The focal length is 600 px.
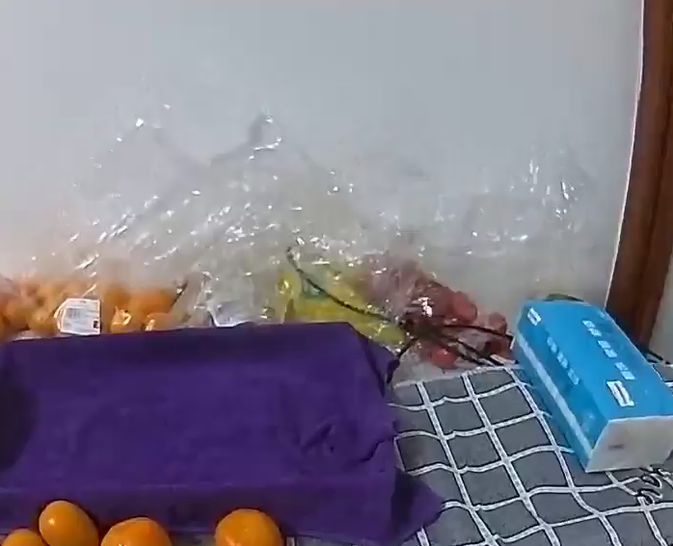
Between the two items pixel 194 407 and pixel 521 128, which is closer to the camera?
pixel 194 407

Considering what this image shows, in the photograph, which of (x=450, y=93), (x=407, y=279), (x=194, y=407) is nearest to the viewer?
(x=194, y=407)

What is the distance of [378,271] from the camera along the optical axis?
1.812 feet

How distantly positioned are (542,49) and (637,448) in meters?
0.445

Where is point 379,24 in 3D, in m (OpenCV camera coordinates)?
(0.047, -0.267, 0.593)

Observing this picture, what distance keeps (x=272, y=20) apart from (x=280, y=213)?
0.208 m

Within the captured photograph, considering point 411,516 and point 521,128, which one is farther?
point 521,128

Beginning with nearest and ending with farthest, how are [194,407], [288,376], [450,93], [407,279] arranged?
[194,407], [288,376], [407,279], [450,93]

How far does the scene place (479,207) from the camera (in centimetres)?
63.5

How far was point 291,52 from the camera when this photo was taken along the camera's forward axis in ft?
1.947

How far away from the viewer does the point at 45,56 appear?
55.6 centimetres

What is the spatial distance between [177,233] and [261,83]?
18.1cm

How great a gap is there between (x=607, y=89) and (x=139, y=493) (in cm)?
65.4

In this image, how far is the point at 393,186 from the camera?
0.564 meters

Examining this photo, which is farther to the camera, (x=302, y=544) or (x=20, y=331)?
(x=20, y=331)

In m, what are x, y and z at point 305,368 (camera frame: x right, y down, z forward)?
(-0.027, 0.084, 0.516)

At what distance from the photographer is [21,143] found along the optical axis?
58.7cm

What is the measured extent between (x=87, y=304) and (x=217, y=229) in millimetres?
154

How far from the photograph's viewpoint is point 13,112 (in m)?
0.573

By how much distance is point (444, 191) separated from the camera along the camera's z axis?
656 millimetres

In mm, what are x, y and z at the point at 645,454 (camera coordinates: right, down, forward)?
(243, 129, 401)

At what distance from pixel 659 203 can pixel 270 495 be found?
586 mm

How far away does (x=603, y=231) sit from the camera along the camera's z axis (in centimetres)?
70.9
